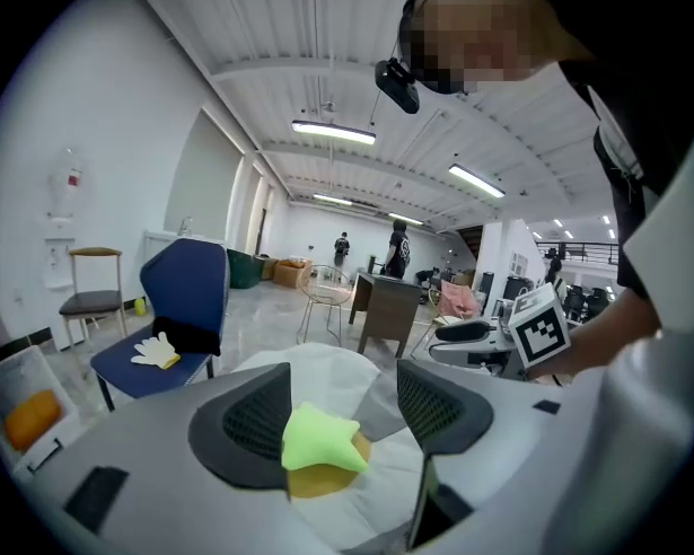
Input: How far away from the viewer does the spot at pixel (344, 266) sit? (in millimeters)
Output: ~4832 millimeters
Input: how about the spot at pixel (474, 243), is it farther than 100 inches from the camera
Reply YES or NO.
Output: YES
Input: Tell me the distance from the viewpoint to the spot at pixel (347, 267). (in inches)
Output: ~190.2 inches
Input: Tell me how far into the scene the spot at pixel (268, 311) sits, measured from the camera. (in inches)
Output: ~80.5 inches
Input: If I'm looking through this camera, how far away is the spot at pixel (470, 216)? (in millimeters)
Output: ~4022 millimeters
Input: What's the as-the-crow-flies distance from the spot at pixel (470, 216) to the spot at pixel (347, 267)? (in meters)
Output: ~3.837 meters
